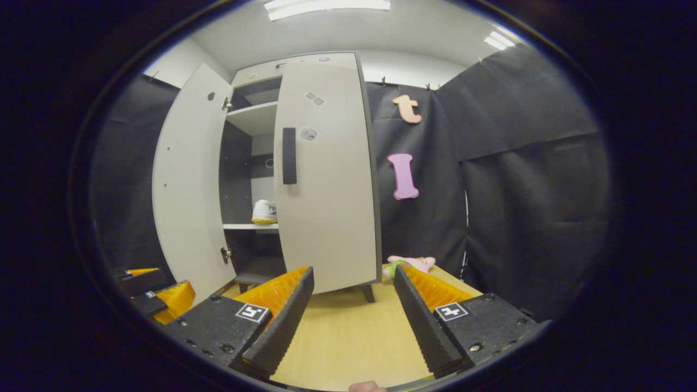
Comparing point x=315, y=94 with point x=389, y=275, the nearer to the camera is point x=315, y=94.
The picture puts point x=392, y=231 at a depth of 985 millimetres.
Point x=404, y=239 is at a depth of 990 millimetres.
